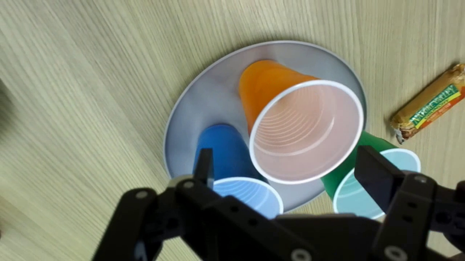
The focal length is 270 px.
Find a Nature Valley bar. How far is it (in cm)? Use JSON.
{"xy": [430, 103], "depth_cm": 34.6}
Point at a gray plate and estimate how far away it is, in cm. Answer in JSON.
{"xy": [214, 90], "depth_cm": 29.7}
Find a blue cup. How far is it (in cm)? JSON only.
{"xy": [229, 149], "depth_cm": 26.5}
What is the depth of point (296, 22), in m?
0.282
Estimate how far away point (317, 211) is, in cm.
45.7
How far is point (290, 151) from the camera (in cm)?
25.5
